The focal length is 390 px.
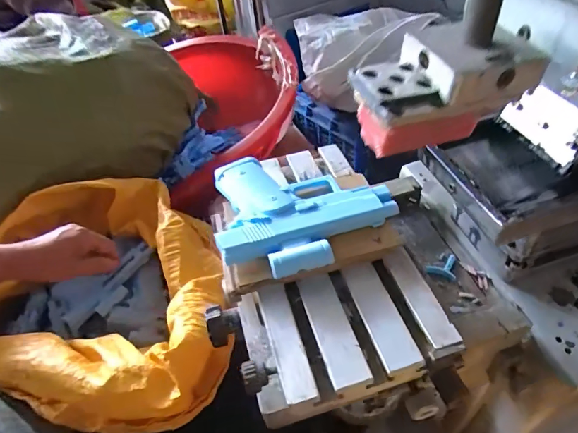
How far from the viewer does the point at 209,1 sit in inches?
60.24

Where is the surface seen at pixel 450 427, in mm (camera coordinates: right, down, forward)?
(220, 287, 531)

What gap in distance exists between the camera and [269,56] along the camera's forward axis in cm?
107.8

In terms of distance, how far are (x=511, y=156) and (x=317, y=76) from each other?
0.791 metres

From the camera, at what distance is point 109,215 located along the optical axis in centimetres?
57.3

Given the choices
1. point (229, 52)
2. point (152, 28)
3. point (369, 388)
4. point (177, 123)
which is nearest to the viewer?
point (369, 388)

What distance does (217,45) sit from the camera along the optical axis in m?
1.177

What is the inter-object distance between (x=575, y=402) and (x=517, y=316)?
0.628 feet

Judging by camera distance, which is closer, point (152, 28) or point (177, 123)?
point (177, 123)

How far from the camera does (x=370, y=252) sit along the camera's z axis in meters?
0.298

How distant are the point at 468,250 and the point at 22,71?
0.672m

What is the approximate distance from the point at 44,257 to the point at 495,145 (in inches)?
19.58

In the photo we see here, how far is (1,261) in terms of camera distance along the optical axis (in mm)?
440

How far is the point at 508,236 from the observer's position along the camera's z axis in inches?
11.05

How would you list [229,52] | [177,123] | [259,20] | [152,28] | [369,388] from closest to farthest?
[369,388]
[177,123]
[229,52]
[259,20]
[152,28]

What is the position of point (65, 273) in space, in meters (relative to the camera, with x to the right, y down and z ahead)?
(-0.273, 0.070, 0.485)

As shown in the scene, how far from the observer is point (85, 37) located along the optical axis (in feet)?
2.318

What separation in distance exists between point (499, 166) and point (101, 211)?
508 mm

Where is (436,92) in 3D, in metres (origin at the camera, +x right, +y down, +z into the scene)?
(0.085, -0.072, 0.225)

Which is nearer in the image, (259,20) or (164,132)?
(164,132)

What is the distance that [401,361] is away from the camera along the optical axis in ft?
0.811

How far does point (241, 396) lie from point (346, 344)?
39.8 centimetres

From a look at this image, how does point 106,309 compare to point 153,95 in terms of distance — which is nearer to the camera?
point 106,309
